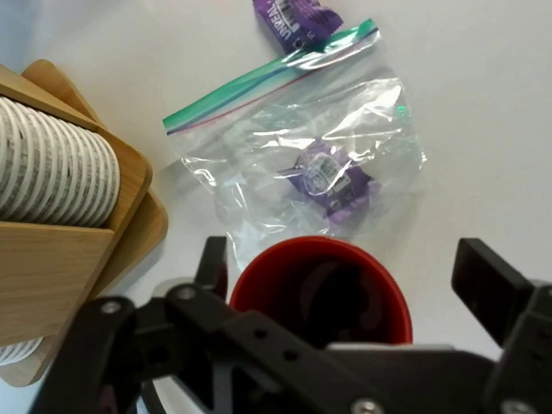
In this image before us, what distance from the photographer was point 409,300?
294mm

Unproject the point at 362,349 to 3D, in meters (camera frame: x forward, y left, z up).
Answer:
(0.098, -0.020, -0.033)

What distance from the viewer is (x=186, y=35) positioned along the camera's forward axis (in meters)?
0.36

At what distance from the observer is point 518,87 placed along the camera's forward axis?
0.29 m

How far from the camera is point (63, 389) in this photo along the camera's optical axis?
8.0 cm

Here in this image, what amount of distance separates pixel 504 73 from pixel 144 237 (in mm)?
292

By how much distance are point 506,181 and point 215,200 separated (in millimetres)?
208

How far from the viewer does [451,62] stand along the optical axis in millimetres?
302

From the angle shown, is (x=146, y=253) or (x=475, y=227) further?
(x=146, y=253)

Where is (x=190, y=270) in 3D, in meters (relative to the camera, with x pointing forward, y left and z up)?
(0.342, 0.071, -0.052)

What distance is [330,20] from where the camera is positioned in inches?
12.45

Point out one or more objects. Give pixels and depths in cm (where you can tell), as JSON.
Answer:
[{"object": "clear zip bag", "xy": [250, 161]}, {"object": "purple wrapped sweet", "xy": [328, 177], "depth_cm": 29.7}]

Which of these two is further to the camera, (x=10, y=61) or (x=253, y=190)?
(x=10, y=61)

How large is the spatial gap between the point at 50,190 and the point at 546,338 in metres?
0.27

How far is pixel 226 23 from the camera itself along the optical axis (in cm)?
35.4

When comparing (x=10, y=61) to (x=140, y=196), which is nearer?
(x=140, y=196)

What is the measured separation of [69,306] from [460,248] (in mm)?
294

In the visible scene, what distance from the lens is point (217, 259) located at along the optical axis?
13.7 cm
